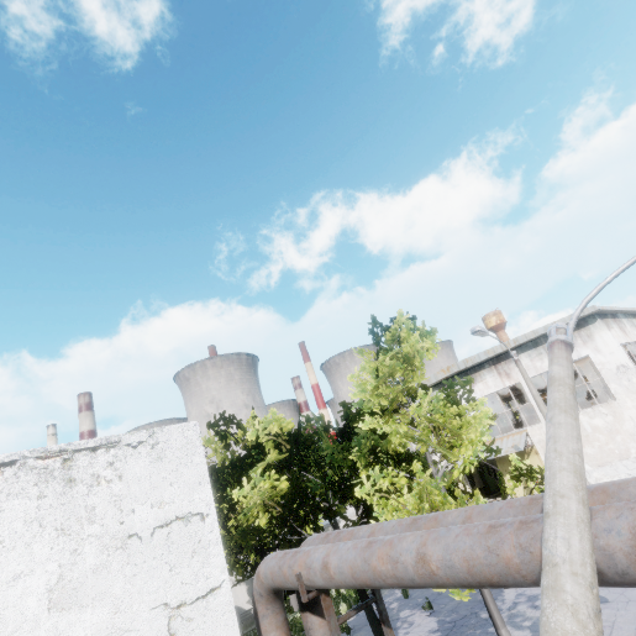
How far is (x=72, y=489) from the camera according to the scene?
5.93 metres

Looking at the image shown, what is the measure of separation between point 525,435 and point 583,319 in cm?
756

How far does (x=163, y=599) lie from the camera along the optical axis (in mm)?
5951

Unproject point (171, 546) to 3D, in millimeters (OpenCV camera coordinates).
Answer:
(-2382, 3706, 6332)

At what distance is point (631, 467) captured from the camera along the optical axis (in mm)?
20778

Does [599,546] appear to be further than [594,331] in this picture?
No

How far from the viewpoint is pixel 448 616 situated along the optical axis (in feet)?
52.8

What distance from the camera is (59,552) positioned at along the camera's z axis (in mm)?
5511

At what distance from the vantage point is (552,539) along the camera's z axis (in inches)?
122

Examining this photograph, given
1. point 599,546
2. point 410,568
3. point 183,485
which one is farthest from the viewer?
point 183,485

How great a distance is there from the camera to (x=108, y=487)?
20.4 feet

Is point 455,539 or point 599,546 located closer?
point 599,546

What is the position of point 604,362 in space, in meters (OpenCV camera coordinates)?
(15.27, 2.44, 21.64)

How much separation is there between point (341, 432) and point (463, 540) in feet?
28.7

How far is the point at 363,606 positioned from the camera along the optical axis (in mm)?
6422

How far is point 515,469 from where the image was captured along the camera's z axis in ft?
31.1

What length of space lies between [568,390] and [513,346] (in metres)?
22.4

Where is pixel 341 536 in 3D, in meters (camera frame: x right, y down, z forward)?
(0.40, 3.86, 6.99)

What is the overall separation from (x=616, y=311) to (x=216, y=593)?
87.8 feet

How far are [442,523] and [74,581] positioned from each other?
5.18 meters

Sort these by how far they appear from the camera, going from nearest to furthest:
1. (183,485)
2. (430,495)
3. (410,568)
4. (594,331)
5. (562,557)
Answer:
(562,557) → (410,568) → (183,485) → (430,495) → (594,331)

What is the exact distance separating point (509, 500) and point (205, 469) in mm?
5002

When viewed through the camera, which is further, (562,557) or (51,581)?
(51,581)
